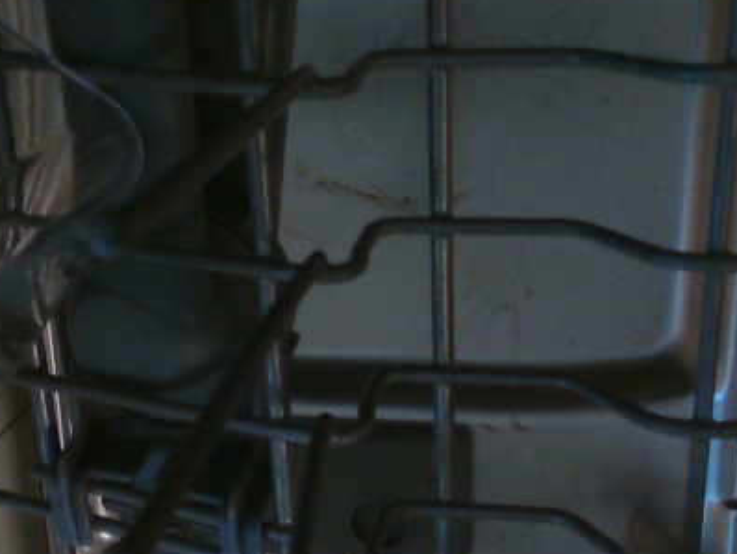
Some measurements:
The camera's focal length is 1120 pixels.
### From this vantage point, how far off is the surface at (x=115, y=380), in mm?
roughly 227 mm

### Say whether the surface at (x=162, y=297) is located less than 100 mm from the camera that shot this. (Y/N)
N

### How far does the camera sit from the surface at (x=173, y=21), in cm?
roughly 20.2 cm

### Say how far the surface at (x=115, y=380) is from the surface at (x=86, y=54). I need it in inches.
roughly 2.6 in

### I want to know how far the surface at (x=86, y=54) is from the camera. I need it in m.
roughly 0.202 m

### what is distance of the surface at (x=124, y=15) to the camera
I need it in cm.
roughly 19.9 cm

